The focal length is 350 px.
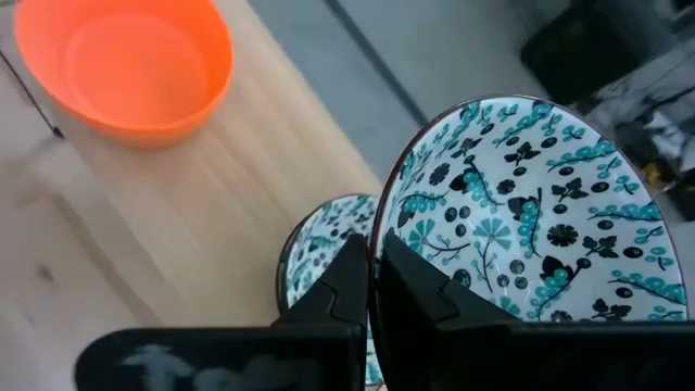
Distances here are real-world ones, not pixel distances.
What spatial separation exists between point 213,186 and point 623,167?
0.256 metres

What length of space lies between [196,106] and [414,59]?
1947 millimetres

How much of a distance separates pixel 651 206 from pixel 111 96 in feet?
1.028

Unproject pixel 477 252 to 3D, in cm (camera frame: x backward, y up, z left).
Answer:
(-15.5, -2.6, -5.8)

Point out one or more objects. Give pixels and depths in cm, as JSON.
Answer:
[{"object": "shelf", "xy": [163, 206], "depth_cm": 25.9}]

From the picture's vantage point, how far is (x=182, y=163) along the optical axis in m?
0.274

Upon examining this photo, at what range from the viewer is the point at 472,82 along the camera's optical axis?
84.22 inches

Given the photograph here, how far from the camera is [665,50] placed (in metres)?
1.835

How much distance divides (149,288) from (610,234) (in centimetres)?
39.0

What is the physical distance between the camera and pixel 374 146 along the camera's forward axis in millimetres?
1707

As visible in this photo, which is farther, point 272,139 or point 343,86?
point 343,86

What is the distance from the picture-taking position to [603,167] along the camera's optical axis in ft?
0.475

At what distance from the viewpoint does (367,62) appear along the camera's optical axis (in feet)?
6.104

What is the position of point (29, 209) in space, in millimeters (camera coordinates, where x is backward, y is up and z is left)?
(-343, -15, 311)

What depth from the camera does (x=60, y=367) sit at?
0.316 metres

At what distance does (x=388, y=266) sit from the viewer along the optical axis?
86 millimetres
